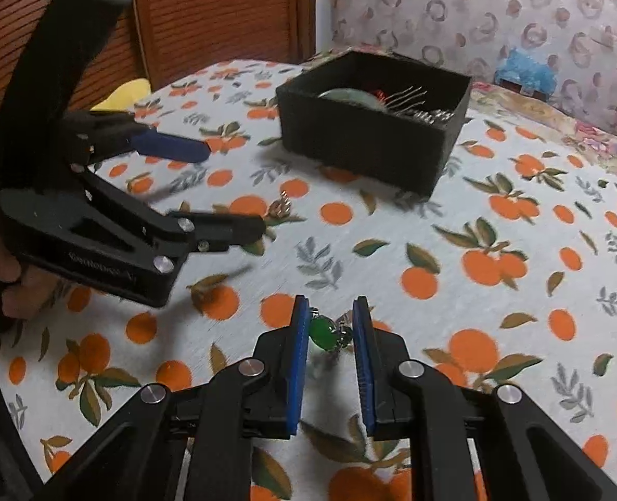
> Please report the distance between the lens and the box at pixel <369, 143>. Answer in millimetres.
Roughly 206 millimetres.
> Where along the depth axis is the point at <122, 271>, counting from the camera? Answer in millimetres.
It's about 101 millimetres away.
> Tell me which of the green stone at pixel <323, 334> and the point at <396, 2> sits nearer to the lens.
Looks like the green stone at pixel <323, 334>.
> Determine whether the point at <396, 310> is positioned at a distance of less than 300 millimetres from the camera. Return a boolean.
True
> The point at <396, 2> from the green stone at pixel <323, 334>, distance? Answer in millimetres.
About 2233 millimetres apart.
> Q: distance between the point at <396, 310> and the box at pixel <369, 143>? Answer in millimetres.
113 millimetres or so.
